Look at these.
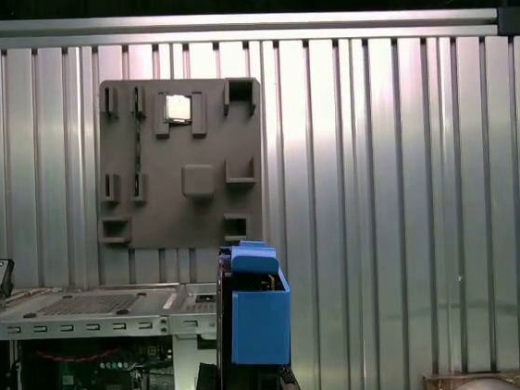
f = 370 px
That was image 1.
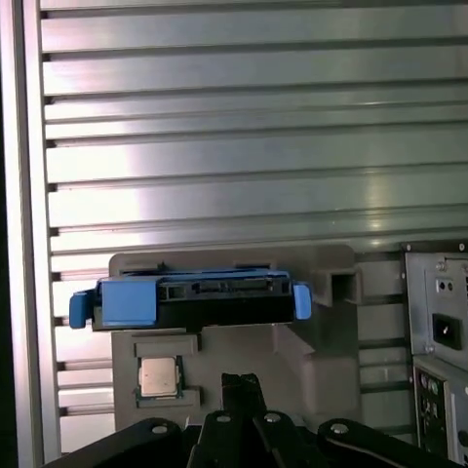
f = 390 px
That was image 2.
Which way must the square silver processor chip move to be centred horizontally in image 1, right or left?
Right.

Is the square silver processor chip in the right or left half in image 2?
Left.

